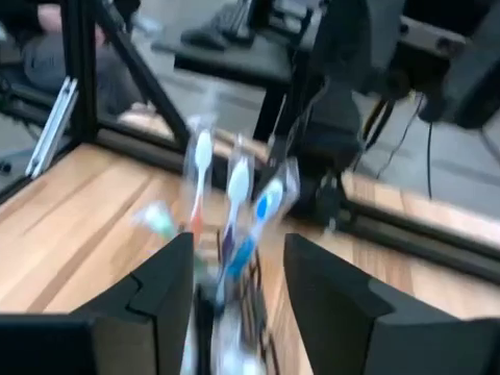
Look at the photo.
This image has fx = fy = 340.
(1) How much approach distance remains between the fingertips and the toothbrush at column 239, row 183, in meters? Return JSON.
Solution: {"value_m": 0.128}
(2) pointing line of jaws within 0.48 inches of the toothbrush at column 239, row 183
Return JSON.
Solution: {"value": false}
